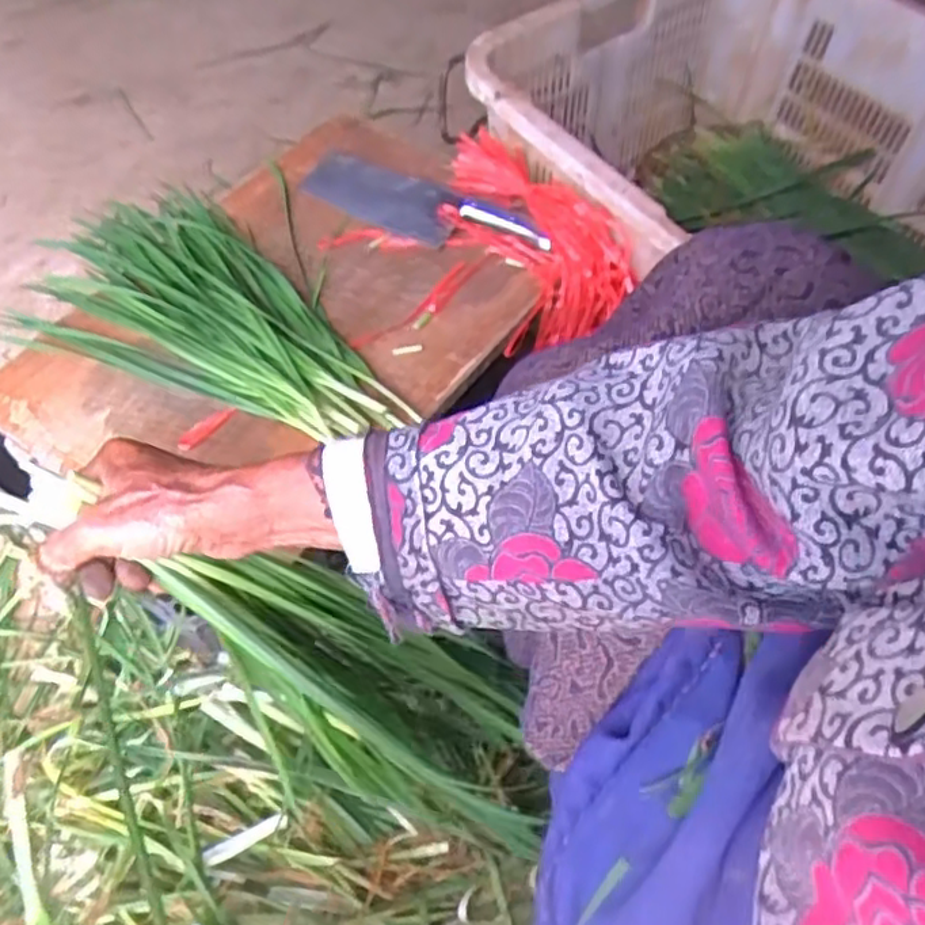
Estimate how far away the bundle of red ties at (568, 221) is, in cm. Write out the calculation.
Edge pixels: (481, 128), (583, 336)
Physical size across the line of sight: about 23.8 cm
Size in pixels = sqrt((583 - 481)^2 + (336 - 128)^2) = 232 px
Focal length: about 800 px
Depth = focal length * physical size / size in pixels = 800 * 23.8 / 232 = 82.1 cm
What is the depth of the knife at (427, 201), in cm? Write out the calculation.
Edge pixels: (307, 174), (547, 252)
Physical size across the line of sight: about 26.7 cm
Size in pixels = sqrt((547 - 307)^2 + (252 - 174)^2) = 252 px
Depth = focal length * physical size / size in pixels = 800 * 26.7 / 252 = 84.8 cm
